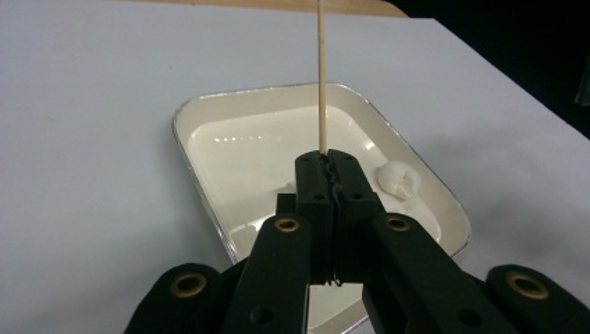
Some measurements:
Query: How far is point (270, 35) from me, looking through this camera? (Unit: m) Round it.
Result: It's roughly 0.30 m from the lens.
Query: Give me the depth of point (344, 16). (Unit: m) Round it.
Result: 0.39 m, roughly.
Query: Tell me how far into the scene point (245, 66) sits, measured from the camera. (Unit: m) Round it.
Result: The camera is 0.25 m from point (245, 66).
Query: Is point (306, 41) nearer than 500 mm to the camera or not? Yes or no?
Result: Yes
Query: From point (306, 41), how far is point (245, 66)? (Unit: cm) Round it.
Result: About 9 cm apart.
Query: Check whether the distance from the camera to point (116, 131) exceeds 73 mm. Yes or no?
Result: Yes
